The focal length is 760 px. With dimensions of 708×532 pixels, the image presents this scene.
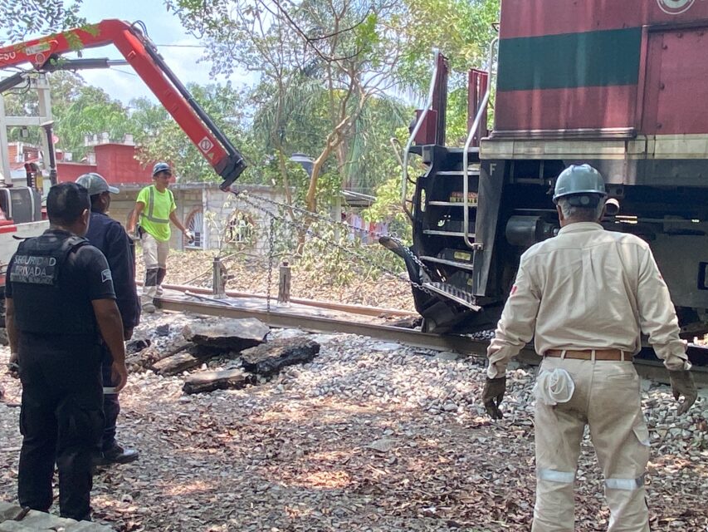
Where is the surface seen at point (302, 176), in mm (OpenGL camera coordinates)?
(-1250, 2185, -18808)

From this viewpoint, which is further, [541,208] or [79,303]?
[541,208]

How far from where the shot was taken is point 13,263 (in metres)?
3.73

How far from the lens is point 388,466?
4.59m

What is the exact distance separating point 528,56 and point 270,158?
591 inches

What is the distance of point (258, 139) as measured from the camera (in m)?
24.8

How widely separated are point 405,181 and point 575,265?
12.8 feet

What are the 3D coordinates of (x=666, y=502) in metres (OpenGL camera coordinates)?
(1.67, -1.26, -3.99)

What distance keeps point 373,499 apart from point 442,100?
15.8ft

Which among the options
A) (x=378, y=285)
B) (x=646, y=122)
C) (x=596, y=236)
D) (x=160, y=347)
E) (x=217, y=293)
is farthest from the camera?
(x=378, y=285)

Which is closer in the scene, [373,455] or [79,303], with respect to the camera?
[79,303]

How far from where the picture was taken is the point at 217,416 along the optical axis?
572 cm

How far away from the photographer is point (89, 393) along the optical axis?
3655 millimetres

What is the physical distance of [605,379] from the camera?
310 centimetres

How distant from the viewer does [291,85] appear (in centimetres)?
2117

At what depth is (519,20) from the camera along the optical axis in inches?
245

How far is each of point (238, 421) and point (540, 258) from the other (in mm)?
3030

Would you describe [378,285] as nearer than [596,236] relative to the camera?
No

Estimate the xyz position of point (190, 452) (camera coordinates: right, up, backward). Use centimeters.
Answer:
(-103, -118, -491)

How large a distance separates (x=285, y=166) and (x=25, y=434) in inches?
540

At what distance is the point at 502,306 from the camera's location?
708 cm

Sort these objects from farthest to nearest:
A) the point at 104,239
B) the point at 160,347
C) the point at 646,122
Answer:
the point at 160,347, the point at 646,122, the point at 104,239

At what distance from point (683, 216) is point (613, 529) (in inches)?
141
